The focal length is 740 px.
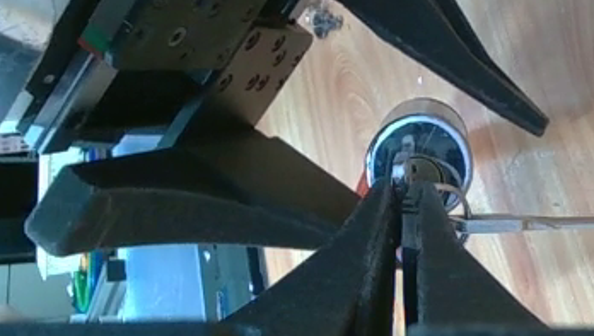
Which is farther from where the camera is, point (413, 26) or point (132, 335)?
point (413, 26)

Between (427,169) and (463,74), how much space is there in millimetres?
46

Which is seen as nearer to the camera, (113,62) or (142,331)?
(142,331)

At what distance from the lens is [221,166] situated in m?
0.216

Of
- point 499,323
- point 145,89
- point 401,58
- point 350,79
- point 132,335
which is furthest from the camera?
point 350,79

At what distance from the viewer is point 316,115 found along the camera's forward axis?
0.432m

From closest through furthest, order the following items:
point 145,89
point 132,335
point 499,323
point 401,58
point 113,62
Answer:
point 132,335, point 499,323, point 113,62, point 145,89, point 401,58

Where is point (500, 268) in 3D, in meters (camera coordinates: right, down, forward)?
(0.075, 0.037, 0.265)

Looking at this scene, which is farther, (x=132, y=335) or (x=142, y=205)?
(x=142, y=205)

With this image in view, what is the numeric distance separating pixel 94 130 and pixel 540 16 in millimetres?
145

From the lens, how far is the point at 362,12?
0.600 ft

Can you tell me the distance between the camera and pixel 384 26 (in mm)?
186

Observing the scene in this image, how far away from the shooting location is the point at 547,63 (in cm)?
23.7

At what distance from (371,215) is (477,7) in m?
0.179

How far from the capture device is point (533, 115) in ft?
0.701

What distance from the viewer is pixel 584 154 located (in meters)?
0.222

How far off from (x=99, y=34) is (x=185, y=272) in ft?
1.922

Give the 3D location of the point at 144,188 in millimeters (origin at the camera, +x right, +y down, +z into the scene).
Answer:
(-35, 4, 187)

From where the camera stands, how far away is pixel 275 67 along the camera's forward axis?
241 mm

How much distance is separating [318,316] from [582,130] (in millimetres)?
166

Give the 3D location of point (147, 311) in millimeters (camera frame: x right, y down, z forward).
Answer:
(-166, 164, 917)

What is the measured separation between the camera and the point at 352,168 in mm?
389

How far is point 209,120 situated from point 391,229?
0.121 metres
